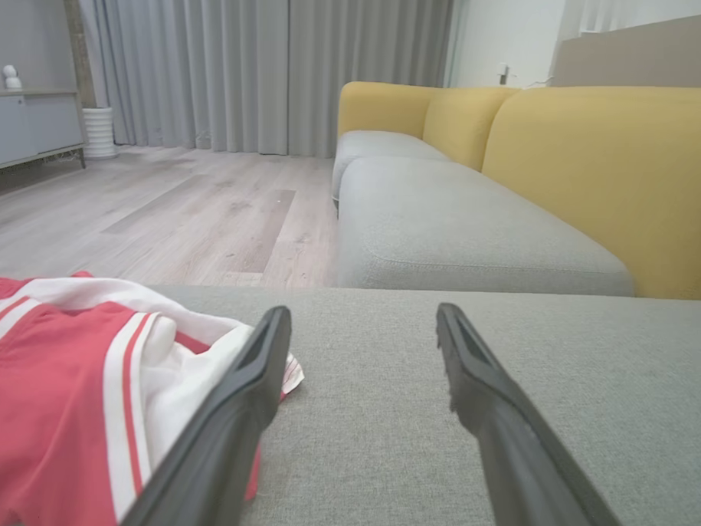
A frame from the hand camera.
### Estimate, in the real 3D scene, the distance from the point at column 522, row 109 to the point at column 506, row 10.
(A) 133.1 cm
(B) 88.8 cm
(A) 133.1 cm

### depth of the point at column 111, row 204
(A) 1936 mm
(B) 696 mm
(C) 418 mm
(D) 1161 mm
(A) 1936 mm

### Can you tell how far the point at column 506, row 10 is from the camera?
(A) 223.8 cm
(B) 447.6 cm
(A) 223.8 cm

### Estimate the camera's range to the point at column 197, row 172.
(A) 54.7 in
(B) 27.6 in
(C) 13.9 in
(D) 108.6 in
(D) 108.6 in

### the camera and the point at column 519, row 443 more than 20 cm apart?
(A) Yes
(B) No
(B) No

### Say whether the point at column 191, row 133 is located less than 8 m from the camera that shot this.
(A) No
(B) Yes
(B) Yes

